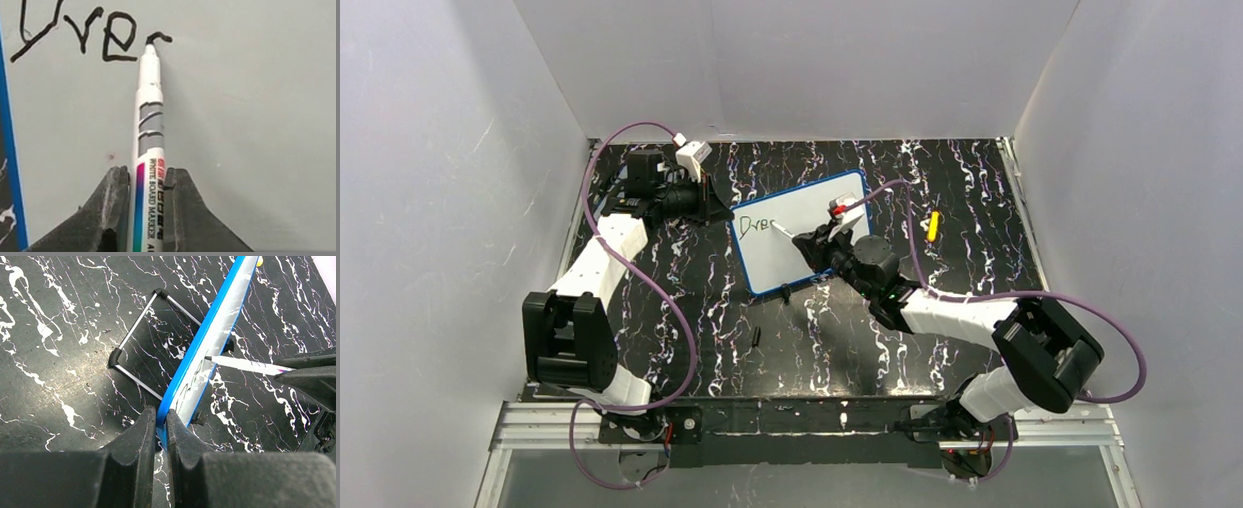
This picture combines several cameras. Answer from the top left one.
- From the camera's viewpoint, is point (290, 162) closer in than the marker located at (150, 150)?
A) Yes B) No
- B) No
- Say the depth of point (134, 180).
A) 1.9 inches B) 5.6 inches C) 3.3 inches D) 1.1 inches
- B) 5.6 inches
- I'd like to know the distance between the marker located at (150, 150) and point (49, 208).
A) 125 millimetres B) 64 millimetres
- A) 125 millimetres
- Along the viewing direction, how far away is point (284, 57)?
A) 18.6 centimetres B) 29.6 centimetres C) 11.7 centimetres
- A) 18.6 centimetres
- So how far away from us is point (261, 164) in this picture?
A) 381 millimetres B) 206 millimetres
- B) 206 millimetres
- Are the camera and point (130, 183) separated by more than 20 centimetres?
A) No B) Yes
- A) No
